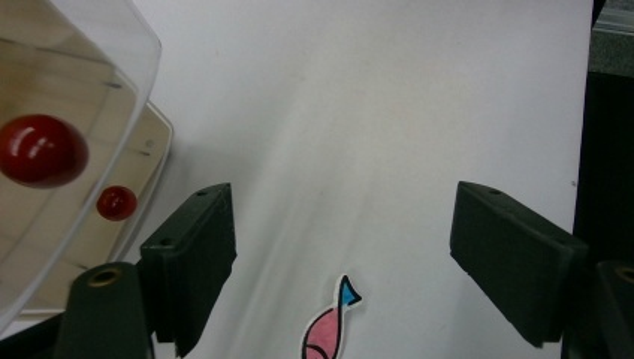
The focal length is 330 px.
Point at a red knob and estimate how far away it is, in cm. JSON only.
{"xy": [41, 150], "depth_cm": 7.1}
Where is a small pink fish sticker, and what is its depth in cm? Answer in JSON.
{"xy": [326, 334], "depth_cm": 17.4}
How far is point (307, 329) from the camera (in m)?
0.177
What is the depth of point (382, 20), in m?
0.256
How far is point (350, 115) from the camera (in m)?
0.226
